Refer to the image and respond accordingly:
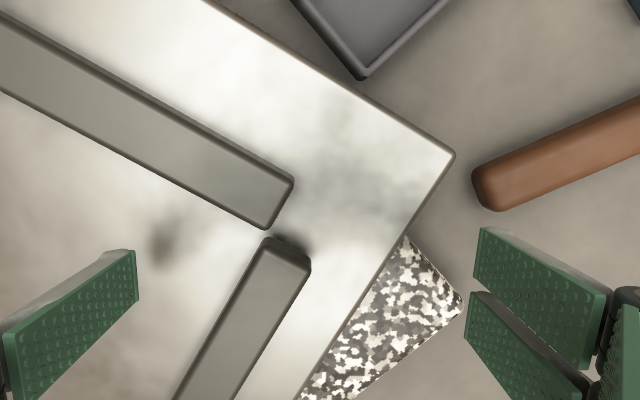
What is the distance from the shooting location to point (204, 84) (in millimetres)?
172

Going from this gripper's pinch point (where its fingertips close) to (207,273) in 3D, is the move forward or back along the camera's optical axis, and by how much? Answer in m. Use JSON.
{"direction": "forward", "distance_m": 0.023}

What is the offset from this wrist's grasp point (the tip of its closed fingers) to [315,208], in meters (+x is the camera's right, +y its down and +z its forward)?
(0.004, -0.035, 0.017)

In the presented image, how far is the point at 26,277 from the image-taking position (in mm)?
191

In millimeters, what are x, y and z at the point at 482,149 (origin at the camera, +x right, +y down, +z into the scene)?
(105, -33, 223)

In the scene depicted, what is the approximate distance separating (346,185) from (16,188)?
0.566ft

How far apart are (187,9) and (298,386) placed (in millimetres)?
217

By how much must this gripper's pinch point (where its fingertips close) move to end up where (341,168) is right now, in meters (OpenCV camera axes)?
(0.018, -0.056, 0.013)

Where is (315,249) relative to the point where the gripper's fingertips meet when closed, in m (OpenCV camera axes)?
(0.004, -0.012, 0.022)

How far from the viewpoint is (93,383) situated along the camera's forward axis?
207 mm

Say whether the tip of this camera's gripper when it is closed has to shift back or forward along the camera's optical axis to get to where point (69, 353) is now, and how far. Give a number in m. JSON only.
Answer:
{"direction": "back", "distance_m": 0.050}

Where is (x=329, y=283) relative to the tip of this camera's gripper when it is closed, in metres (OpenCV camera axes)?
(0.012, 0.009, 0.027)

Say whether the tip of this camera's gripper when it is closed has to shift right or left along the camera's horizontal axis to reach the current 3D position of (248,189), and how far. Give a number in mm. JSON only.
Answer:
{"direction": "left", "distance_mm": 28}

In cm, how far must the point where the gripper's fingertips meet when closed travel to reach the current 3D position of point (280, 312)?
2.5

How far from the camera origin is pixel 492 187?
8.02 inches

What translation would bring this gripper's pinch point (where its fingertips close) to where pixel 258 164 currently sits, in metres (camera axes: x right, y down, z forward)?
(-0.023, -0.056, -0.008)

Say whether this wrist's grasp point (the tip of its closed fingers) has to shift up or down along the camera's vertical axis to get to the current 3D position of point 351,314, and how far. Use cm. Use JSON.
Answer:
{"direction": "down", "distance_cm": 2.8}

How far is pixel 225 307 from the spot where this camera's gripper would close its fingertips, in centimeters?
4.8

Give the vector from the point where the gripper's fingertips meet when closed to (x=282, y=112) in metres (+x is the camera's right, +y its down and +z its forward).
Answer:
(-0.013, -0.084, 0.005)

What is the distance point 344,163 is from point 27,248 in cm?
17.7
